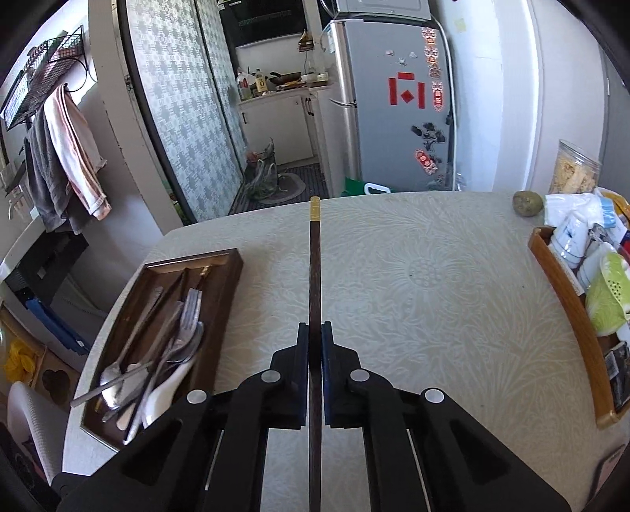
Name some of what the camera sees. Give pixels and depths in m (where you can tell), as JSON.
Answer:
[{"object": "tray", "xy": [232, 264], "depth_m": 0.289}, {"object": "wooden basket", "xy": [567, 307]}, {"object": "clear jar", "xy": [575, 167]}, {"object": "table", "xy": [433, 295], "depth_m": 0.232}, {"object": "dark wooden chopstick", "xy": [314, 276]}, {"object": "fridge", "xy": [398, 106], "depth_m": 0.640}]

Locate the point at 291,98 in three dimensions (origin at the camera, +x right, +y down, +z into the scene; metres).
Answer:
(-0.190, -1.366, 1.629)

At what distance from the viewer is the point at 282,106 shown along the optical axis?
5.462ft

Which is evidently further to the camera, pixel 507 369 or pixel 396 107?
pixel 396 107

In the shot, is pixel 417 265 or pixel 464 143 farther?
pixel 464 143

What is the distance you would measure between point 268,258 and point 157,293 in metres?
0.171

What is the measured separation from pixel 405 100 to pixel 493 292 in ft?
2.343

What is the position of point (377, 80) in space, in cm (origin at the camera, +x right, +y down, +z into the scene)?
(19.8, -58.7, 58.0)

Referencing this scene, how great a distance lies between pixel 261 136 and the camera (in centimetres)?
182.5

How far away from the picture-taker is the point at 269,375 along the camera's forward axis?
0.071 metres

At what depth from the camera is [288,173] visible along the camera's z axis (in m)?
1.974

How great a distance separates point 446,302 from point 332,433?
0.168 m

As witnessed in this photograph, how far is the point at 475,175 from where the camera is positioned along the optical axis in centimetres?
68.4

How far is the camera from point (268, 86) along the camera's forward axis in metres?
1.661

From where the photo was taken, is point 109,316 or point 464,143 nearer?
point 109,316

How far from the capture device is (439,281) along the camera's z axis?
0.801ft

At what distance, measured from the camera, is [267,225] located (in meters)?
0.381

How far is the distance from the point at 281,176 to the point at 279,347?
1.935 meters
